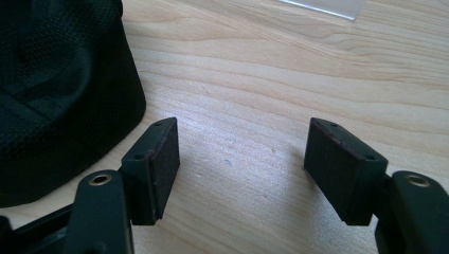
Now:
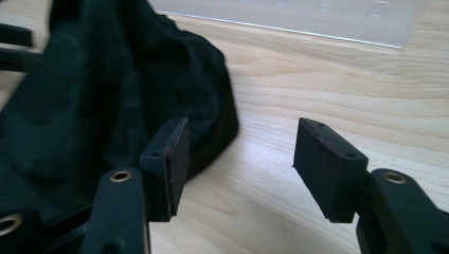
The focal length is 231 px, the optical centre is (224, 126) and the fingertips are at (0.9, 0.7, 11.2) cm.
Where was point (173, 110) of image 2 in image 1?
[9, 74]
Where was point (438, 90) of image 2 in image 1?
[391, 71]
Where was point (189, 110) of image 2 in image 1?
[36, 77]
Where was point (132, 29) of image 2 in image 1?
out of view
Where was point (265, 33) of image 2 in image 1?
out of view
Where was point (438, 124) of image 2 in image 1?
[391, 111]
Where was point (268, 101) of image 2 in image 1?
[190, 73]
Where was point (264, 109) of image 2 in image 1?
[183, 84]
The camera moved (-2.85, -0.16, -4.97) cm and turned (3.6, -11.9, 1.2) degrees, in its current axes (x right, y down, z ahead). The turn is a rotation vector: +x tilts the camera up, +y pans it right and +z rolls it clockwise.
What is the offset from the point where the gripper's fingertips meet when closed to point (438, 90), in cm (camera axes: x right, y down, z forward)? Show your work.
Same point in image 1: (391, 71)
Lens distortion: small
Without the rotation = (391, 71) rotated by (-3.6, 11.9, -1.2) degrees = (473, 72)
Parallax in x = 473 - 438 = 35 px
Pixels from centre = 473 - 224 = 249 px
Depth = (focal length * move right - pixels from centre * move ahead) / parallax = (231 * (-2.85) - 249 * (-4.97)) / 35 = (-658.35 - (-1237.53)) / 35 = 579.18 / 35 = 16.5 cm
Right of the camera ~ 15.5 cm
Down from the camera ~ -2.6 cm
Offset = (right, down, depth) - fingertips = (15.5, -2.6, 16.5) - (0.9, 0.7, 11.2) = (14.6, -3.3, 5.3) cm
Would the fingertips close on that exact spot? no
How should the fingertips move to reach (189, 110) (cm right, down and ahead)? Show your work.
Same point in image 1: (36, 77)
Lens distortion: small
Without the rotation = (36, 77) rotated by (-3.6, 11.9, -1.2) degrees = (106, 100)
Parallax in x = 106 - 189 = -83 px
Pixels from centre = 106 - 224 = -118 px
Depth = (focal length * move right - pixels from centre * move ahead) / parallax = (231 * (-2.85) - (-118) * (-4.97)) / (-83) = (-658.35 - 586.46) / (-83) = -1244.81 / (-83) = 15.0 cm
Right of the camera = (x - centre x) * depth / focal length = (189 - 224) * 15.0 / 231 = -2.3 cm
Down from the camera = (y - centre y) * depth / focal length = (110 - 126) * 15.0 / 231 = -1.0 cm
Offset = (right, down, depth) - fingertips = (-2.3, -1.0, 15.0) - (0.9, 0.7, 11.2) = (-3.2, -1.7, 3.8) cm
Would the fingertips close on that exact spot? no
